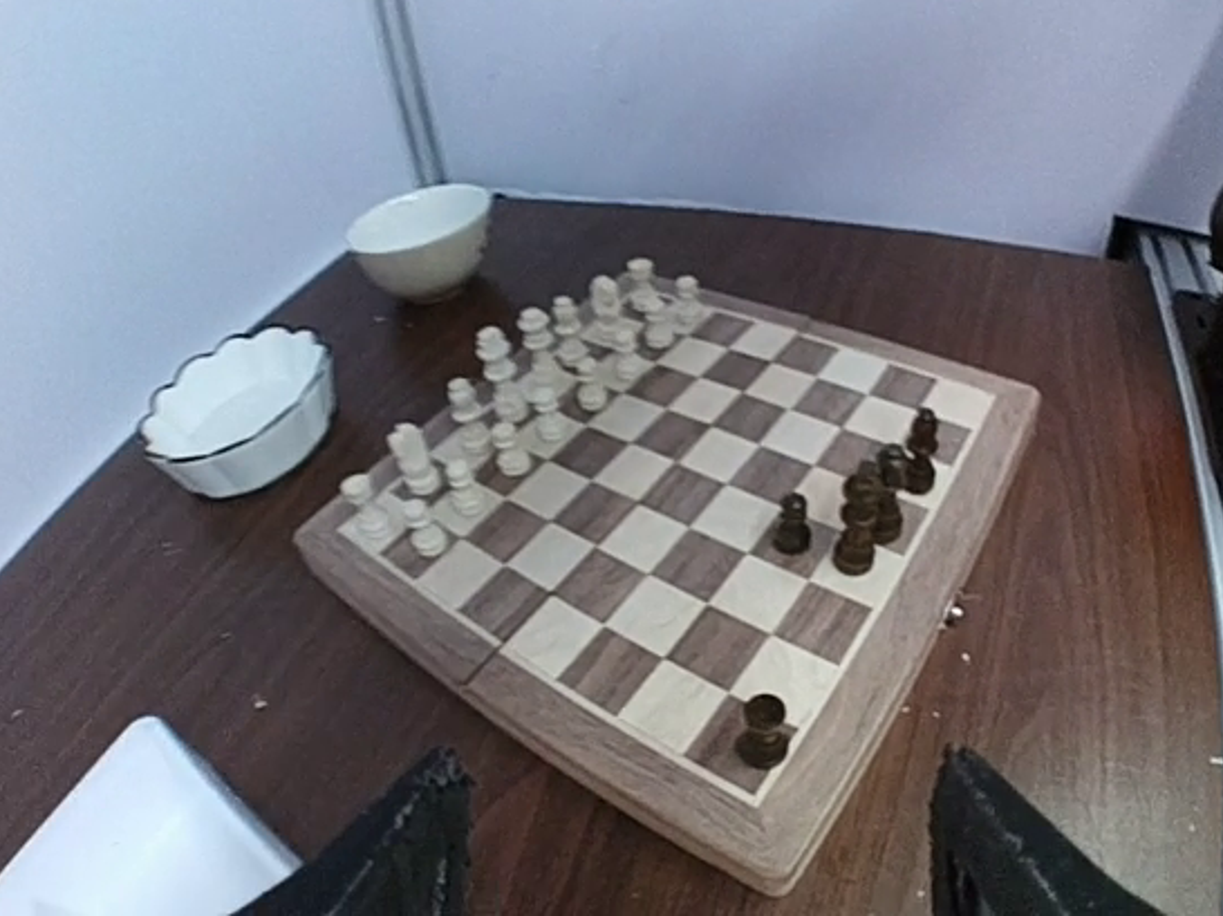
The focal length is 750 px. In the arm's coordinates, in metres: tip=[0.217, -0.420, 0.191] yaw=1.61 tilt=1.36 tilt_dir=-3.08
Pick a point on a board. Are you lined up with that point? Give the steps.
Board: at (617, 601)
Spot straight below the gripper: below the image
Offset right in the image ≈ -0.049 m
Offset up in the image ≈ 0.150 m
Image right, in the arm's axes = (cos(yaw), sin(yaw)) = (cos(1.61), sin(1.61)) = (-0.039, 0.999)
Image up, in the arm's axes = (-sin(yaw), cos(yaw)) = (-0.999, -0.039)
Move = offset right × image right + offset up × image up = -0.049 × (-0.039, 0.999) + 0.150 × (-0.999, -0.039) = (-0.148, -0.055) m
Target = tip + move = (0.217, -0.420) + (-0.148, -0.055) = (0.069, -0.475) m
Length of the move = √((-0.148)² + (-0.055)²) = 0.158 m
Lined up (within 0.02 m)? 0.158 ≥ 0.02, so no
